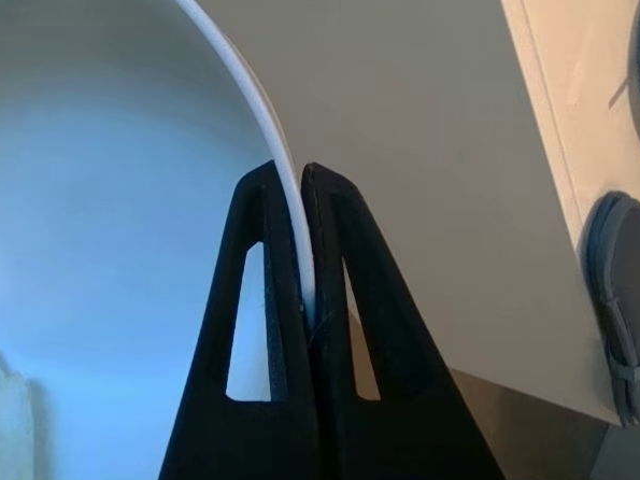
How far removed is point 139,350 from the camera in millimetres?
168

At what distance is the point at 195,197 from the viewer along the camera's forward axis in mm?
151

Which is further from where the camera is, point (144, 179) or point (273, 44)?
point (273, 44)

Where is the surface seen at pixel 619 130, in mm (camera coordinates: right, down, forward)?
(223, -83, 544)

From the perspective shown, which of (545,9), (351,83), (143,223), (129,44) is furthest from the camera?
(351,83)

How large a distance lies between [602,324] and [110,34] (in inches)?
19.72

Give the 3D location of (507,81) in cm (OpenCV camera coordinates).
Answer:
(10.5, -9.1, 40.4)

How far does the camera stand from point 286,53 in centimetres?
48.3

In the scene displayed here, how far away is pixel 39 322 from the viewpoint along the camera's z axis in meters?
0.17

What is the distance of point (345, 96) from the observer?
488 millimetres

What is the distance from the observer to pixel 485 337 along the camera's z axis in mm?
681

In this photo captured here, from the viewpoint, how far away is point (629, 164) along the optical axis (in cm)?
57.5

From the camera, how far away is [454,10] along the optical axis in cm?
37.9

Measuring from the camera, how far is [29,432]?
0.16 metres

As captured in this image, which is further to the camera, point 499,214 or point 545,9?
point 499,214

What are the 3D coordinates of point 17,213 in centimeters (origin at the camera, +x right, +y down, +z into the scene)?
(-7.5, -0.6, 16.3)

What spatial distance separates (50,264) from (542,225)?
1.295 feet

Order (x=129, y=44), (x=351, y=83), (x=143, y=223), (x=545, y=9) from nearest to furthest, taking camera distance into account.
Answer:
(x=129, y=44) < (x=143, y=223) < (x=545, y=9) < (x=351, y=83)

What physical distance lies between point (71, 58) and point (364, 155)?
407 mm

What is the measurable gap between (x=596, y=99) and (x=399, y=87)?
0.476 ft

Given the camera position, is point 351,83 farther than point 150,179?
Yes

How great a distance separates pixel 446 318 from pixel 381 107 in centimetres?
28.4

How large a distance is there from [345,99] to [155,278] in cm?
35.0
